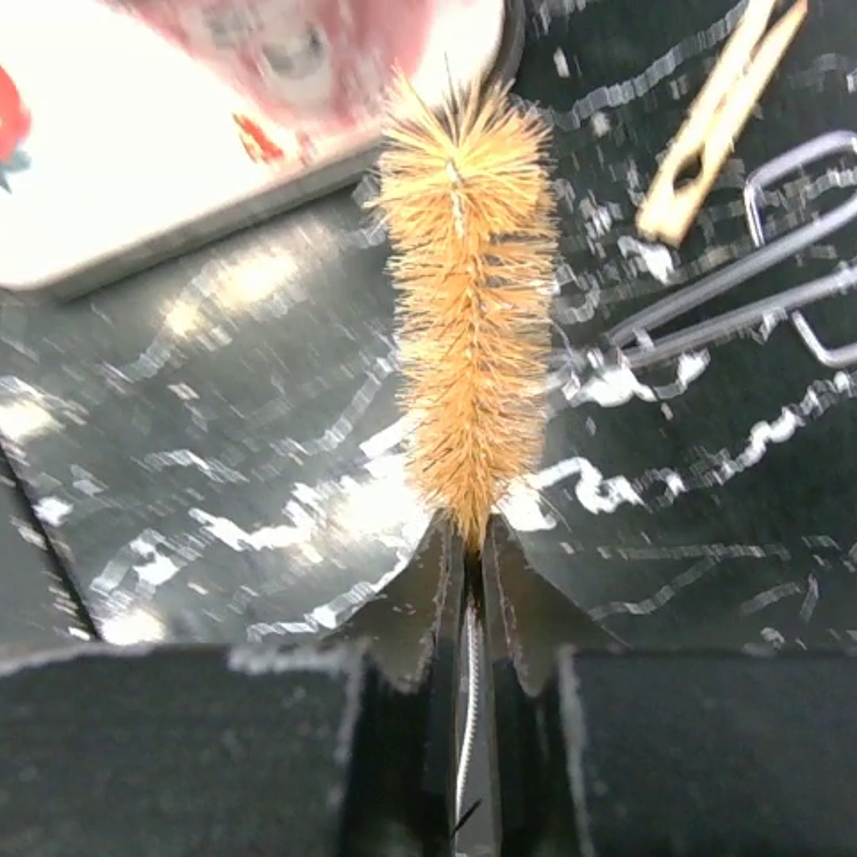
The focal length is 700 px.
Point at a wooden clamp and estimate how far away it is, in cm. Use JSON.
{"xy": [720, 120], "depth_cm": 24.2}
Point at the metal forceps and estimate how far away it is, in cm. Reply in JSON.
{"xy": [793, 295], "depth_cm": 25.5}
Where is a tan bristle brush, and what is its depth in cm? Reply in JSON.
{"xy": [470, 306], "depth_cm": 11.2}
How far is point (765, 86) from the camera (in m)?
0.251
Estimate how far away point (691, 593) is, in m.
0.274
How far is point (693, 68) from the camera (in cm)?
25.4
